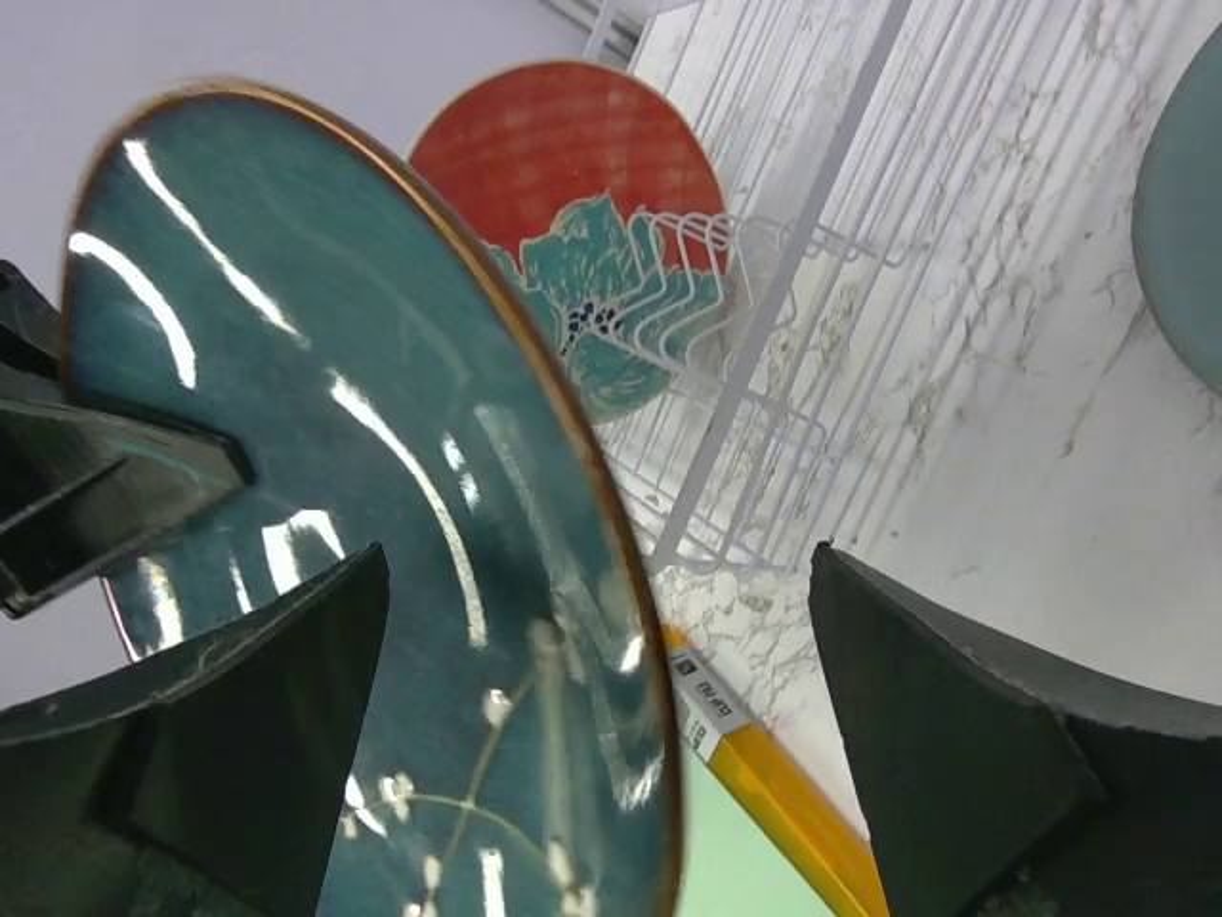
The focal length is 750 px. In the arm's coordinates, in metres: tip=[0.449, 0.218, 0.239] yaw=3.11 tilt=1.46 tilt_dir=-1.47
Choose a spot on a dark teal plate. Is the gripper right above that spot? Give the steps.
Dark teal plate: at (273, 291)
Going straight down, the gripper lands at: (598, 564)
Error right in the picture: about -0.019 m
Error up in the picture: about 0.047 m
Picture right, in the arm's axes = (cos(yaw), sin(yaw)) = (cos(3.11), sin(3.11)) = (-1.000, 0.032)
Picture up, in the arm's axes = (-sin(yaw), cos(yaw)) = (-0.032, -1.000)
Move = error right * picture right + error up * picture up = -0.019 * (-1.000, 0.032) + 0.047 * (-0.032, -1.000) = (0.017, -0.048) m
Goal = tip + move = (0.449, 0.218) + (0.017, -0.048) = (0.466, 0.170) m
Distance to move = sqrt(0.017^2 + (-0.048)^2) = 0.051 m
Lined up (within 0.02 m)? 0.051 >= 0.02, so no
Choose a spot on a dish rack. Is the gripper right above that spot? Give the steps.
Dish rack: at (854, 151)
Going straight down, the gripper lands at: (598, 564)
Error right in the picture: about -0.023 m (measured parallel to the ground, though from here the point appears right of the landing spot)
Error up in the picture: about 0.326 m
Picture right, in the arm's axes = (cos(yaw), sin(yaw)) = (cos(3.11), sin(3.11)) = (-1.000, 0.032)
Picture up, in the arm's axes = (-sin(yaw), cos(yaw)) = (-0.032, -1.000)
Move = error right * picture right + error up * picture up = -0.023 * (-1.000, 0.032) + 0.326 * (-0.032, -1.000) = (0.013, -0.327) m
Goal = tip + move = (0.449, 0.218) + (0.013, -0.327) = (0.462, -0.109) m
Distance to move = sqrt(0.013^2 + (-0.327)^2) = 0.327 m
Lined up (within 0.02 m)? 0.327 >= 0.02, so no
